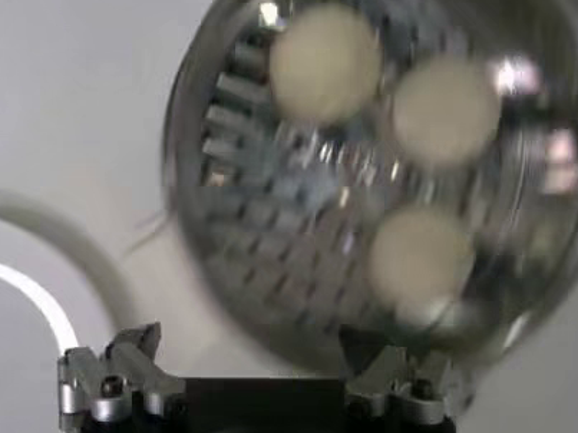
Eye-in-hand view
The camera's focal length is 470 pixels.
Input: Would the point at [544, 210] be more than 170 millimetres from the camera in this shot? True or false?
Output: True.
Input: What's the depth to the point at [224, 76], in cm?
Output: It's about 32.6 centimetres away.
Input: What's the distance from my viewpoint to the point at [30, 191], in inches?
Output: 16.7 inches or so.
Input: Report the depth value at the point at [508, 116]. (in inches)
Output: Estimated at 15.2 inches.
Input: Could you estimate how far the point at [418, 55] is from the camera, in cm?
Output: I'd estimate 36.3 centimetres.
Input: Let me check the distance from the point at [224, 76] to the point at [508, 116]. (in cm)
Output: I get 22.3 centimetres.
